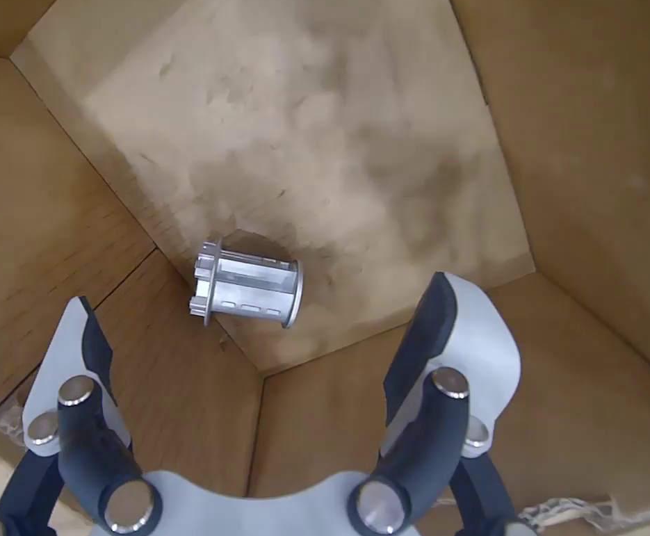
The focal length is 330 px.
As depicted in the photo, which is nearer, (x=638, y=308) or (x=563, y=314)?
(x=638, y=308)

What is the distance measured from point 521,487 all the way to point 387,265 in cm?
13.6

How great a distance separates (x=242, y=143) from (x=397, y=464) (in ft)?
0.59

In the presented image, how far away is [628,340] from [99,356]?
229 millimetres

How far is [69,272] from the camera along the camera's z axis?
0.494 feet

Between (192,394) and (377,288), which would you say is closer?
(192,394)

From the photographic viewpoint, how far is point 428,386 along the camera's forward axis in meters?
0.08

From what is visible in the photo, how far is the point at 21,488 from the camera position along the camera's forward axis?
0.06m

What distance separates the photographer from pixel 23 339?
0.387 ft

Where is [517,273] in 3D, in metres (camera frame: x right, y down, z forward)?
(0.131, 0.005, 0.250)

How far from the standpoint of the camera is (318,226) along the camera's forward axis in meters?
0.22

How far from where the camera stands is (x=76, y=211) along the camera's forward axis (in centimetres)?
16.8

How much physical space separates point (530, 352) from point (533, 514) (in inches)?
3.35

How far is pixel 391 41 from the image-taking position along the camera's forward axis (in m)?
0.17

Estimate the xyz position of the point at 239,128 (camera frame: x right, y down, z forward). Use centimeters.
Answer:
(-5.0, -8.0, 18.9)

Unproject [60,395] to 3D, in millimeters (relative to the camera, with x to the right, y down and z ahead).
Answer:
(-62, 30, 70)

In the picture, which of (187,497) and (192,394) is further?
(192,394)

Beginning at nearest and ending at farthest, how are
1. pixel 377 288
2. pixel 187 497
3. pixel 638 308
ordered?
1. pixel 187 497
2. pixel 638 308
3. pixel 377 288

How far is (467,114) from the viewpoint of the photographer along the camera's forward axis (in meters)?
0.20

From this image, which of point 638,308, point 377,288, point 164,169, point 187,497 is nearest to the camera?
point 187,497

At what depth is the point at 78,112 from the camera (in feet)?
0.58

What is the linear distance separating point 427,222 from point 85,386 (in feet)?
0.67

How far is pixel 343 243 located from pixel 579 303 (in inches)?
5.56
